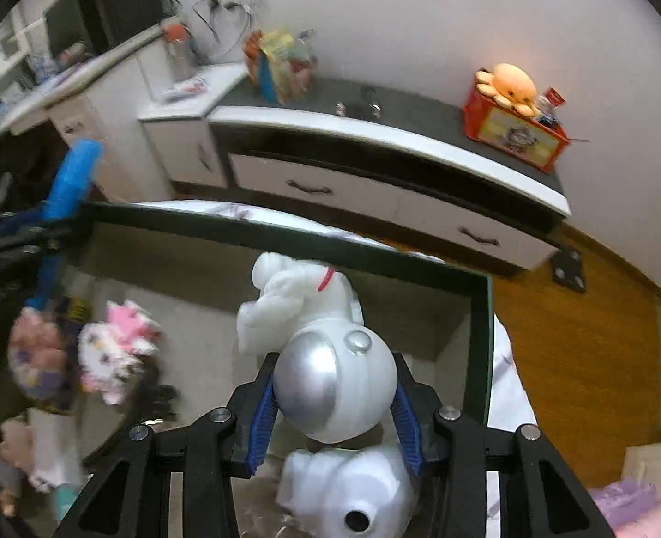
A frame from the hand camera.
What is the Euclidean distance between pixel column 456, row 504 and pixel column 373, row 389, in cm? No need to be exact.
5
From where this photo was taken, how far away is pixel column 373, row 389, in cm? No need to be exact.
8
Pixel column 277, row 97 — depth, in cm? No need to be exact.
76
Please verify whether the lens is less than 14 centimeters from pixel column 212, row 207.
no
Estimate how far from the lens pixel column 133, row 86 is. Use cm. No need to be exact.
65
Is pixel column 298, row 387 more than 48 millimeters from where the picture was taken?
yes
